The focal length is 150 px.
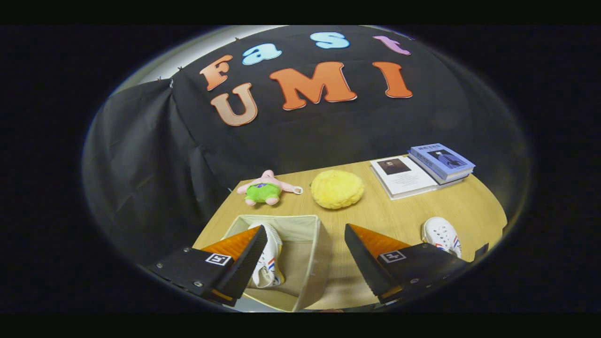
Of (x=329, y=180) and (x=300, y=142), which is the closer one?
(x=329, y=180)

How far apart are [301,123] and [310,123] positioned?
0.045 m

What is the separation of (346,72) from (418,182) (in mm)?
619

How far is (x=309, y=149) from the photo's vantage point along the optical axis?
0.813 metres

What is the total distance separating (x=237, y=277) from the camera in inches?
2.65

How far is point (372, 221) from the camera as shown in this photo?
1.242 feet

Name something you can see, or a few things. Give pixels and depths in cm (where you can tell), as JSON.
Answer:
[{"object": "yellow fluffy round cushion", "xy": [337, 188], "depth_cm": 41.4}, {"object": "table", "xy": [408, 211], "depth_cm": 35.8}, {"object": "beige fabric storage box", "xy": [312, 234]}]

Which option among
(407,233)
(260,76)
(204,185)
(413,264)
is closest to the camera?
(413,264)

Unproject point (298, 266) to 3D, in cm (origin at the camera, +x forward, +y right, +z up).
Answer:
(30.1, -1.6, -24.6)

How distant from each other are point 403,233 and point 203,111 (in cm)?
113.6

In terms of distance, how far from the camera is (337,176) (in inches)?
17.86

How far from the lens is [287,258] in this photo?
32.5cm

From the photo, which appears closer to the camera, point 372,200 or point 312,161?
point 372,200

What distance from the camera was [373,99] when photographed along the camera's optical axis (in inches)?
24.03

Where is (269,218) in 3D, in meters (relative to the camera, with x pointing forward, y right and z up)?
(0.289, -0.070, -0.099)

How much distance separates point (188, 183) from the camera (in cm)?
84.0

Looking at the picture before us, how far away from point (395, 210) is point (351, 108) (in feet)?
1.832

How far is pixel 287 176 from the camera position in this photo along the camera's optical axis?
76.7 cm
